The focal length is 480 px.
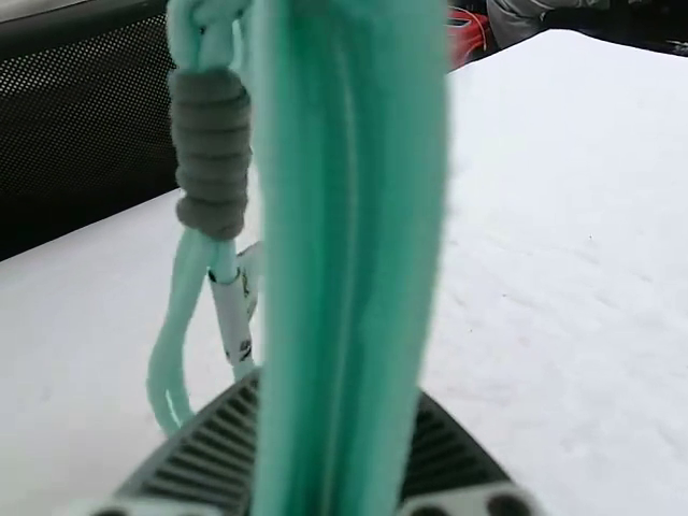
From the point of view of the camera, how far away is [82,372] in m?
0.321

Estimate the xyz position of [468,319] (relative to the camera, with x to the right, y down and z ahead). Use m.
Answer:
(0.075, 0.038, 0.291)

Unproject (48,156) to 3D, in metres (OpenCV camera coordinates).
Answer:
(-0.280, -0.095, 0.463)

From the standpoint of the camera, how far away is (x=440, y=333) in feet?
0.947

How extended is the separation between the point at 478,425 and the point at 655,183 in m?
0.220

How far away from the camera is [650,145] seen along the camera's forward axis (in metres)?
0.364

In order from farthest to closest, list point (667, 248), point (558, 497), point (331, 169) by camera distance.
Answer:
point (667, 248) → point (558, 497) → point (331, 169)

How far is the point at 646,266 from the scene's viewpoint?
29.0cm

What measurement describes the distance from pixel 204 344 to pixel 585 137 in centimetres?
33.0

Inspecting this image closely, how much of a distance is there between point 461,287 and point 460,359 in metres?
0.053

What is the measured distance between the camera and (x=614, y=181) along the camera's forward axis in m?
0.347

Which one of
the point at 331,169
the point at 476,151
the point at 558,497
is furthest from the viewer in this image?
the point at 476,151

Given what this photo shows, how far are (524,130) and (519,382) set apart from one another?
243 mm

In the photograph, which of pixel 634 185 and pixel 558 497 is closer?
pixel 558 497

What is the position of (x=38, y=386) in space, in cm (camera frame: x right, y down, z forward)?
(-20.1, 8.6, 32.0)

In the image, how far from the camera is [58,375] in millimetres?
323

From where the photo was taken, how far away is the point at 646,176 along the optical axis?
13.48 inches

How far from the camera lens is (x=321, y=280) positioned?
3.37 inches

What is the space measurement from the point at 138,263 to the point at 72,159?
16.5 centimetres

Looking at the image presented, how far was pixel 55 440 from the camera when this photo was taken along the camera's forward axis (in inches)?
11.33

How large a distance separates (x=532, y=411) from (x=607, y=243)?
0.425 feet

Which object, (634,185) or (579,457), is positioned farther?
(634,185)

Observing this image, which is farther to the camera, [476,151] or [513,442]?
[476,151]
